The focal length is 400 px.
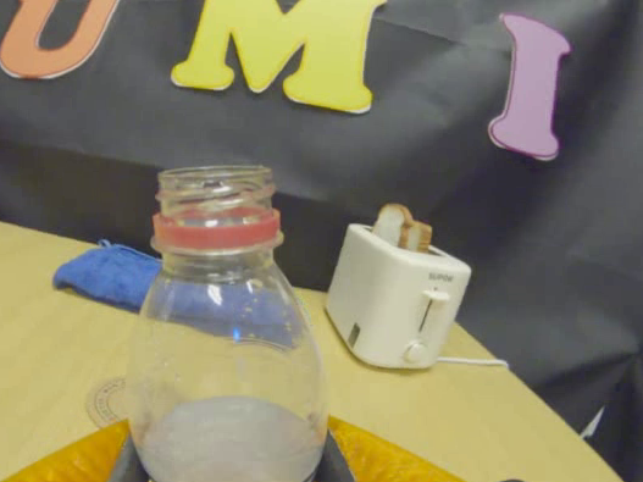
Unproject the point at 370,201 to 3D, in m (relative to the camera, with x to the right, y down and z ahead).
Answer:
(0.085, -0.075, 0.664)

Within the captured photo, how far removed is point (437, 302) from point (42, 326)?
1.510 feet

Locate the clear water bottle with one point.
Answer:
(226, 371)

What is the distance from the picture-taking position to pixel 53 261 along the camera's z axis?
20.25 inches

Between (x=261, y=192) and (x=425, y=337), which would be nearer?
(x=261, y=192)

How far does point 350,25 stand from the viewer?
0.599 metres

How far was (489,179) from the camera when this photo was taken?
0.645 meters

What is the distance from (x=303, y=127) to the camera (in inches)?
24.96

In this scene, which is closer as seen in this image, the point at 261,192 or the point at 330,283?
the point at 261,192

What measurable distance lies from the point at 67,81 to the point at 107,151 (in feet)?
0.693

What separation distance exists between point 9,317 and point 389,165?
612 millimetres

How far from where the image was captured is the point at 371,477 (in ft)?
0.303

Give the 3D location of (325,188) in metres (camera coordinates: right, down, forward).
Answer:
(0.008, -0.100, 0.654)

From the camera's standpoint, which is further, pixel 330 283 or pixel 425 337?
pixel 330 283

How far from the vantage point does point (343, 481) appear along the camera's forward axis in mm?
91

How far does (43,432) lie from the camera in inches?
7.67

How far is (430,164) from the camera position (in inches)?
25.37

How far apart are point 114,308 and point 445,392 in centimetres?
44.2
